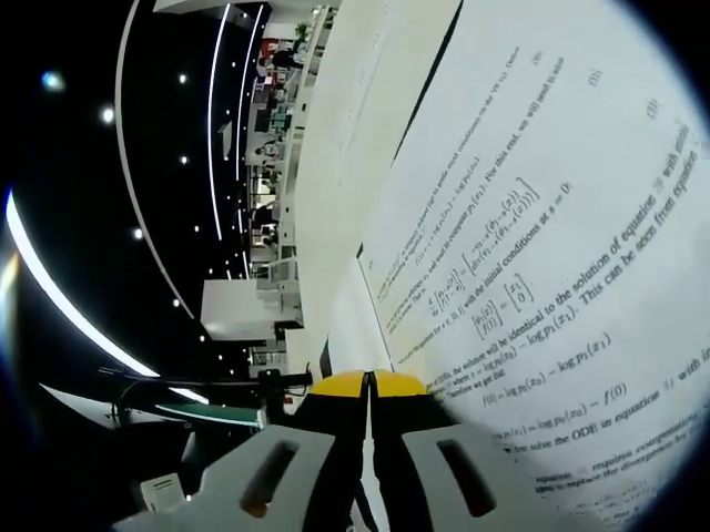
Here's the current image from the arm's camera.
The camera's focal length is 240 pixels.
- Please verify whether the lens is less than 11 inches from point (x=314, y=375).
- no
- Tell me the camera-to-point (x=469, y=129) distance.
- 2.4 inches
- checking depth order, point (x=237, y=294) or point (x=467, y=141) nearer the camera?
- point (x=467, y=141)
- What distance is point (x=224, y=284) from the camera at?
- 165.2 inches
